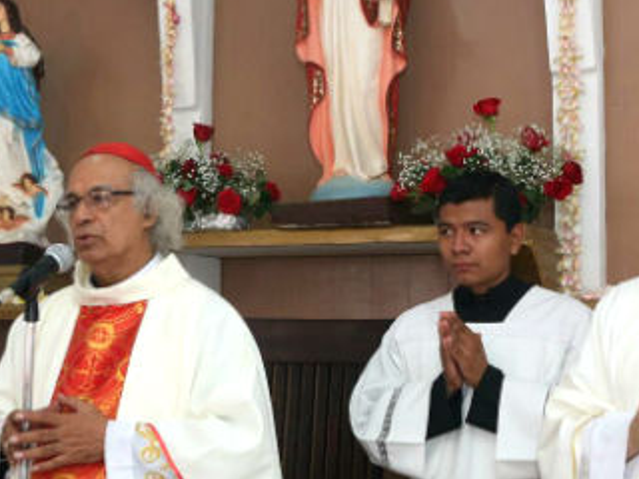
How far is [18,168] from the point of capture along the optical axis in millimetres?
6835

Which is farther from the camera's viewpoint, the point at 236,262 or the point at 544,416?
the point at 236,262

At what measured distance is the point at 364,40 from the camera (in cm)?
581

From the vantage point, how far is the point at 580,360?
11.8 feet

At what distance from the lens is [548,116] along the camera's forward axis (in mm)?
5795

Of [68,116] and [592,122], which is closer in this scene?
[592,122]

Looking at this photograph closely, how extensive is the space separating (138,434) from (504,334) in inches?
59.3

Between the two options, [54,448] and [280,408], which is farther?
[280,408]

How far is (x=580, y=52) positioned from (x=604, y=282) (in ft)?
3.41

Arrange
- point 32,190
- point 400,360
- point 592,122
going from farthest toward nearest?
point 32,190
point 592,122
point 400,360

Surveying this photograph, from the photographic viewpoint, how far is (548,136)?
5.73 metres

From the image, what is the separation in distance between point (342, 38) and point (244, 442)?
2770 millimetres

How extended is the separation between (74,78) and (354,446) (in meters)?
2.95

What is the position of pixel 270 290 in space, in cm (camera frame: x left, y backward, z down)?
(25, -640, 26)

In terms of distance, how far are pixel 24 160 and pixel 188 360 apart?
3423mm

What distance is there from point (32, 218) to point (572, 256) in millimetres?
2988

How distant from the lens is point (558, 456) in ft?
11.4

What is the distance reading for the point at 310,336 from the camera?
589 centimetres

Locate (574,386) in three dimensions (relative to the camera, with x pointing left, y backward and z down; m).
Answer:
(-0.73, -3.56, 0.42)

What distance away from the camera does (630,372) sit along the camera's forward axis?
3424 mm

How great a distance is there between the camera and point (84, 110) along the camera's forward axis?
715cm

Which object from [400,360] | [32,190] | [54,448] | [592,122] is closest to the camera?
[54,448]

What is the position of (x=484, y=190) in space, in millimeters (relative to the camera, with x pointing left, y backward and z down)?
(-601, -4527, -179)
